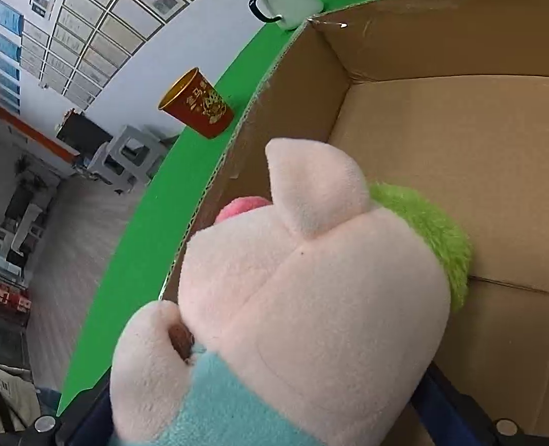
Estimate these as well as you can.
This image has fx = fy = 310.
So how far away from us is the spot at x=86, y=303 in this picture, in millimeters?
about 2210 millimeters
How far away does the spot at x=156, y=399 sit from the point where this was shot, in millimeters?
about 65 millimeters
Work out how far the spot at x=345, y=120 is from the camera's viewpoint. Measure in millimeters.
about 252 millimeters
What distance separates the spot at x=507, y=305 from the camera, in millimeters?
about 117 millimeters
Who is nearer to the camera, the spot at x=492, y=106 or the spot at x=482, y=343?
the spot at x=482, y=343
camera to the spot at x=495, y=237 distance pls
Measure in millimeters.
about 136 millimeters
